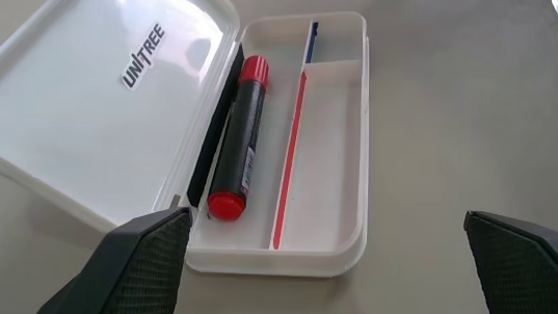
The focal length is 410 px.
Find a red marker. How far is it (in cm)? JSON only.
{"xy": [234, 142], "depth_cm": 22.5}
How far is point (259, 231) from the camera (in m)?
0.21
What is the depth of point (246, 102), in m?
0.25
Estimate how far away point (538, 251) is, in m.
0.07
